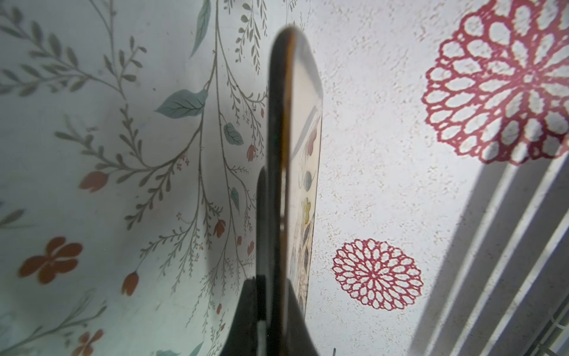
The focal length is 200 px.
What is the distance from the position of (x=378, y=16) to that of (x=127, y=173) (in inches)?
14.75

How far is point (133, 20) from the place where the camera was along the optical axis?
91mm

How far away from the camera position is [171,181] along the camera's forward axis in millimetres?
122

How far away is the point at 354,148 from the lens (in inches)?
14.47

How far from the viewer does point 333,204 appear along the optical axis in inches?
16.62

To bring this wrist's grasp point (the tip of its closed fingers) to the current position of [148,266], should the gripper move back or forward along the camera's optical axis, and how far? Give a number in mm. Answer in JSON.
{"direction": "forward", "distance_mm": 23}

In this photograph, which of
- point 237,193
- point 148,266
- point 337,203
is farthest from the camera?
point 337,203

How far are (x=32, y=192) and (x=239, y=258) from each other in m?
0.170

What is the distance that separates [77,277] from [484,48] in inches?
17.60

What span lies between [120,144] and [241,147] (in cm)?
10.0

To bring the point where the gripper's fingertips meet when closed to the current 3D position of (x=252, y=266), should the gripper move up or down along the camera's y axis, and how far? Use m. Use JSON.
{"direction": "down", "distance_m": 0.053}

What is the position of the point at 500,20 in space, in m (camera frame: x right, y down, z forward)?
(0.286, -0.178, 0.245)

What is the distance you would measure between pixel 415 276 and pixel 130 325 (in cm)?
47.4

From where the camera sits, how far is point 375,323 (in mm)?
465

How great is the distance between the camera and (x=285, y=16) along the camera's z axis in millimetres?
223

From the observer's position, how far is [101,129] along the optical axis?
0.086 m

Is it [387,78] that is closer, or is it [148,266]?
[148,266]

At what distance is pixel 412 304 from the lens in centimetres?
41.1

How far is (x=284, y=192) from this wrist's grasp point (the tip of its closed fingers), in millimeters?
60

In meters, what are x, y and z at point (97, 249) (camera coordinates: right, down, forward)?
(-0.078, 0.032, 0.092)

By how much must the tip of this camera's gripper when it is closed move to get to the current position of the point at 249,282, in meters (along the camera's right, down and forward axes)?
(-0.007, -0.007, -0.005)

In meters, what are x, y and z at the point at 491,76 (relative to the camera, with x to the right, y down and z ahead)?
(0.296, -0.123, 0.263)

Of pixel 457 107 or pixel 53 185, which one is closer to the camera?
pixel 53 185

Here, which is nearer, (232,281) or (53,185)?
(53,185)

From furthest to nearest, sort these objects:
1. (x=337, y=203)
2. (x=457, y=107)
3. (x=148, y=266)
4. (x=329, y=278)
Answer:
(x=329, y=278) > (x=337, y=203) > (x=457, y=107) > (x=148, y=266)

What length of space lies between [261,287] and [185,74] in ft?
0.382

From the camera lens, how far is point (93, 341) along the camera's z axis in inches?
3.80
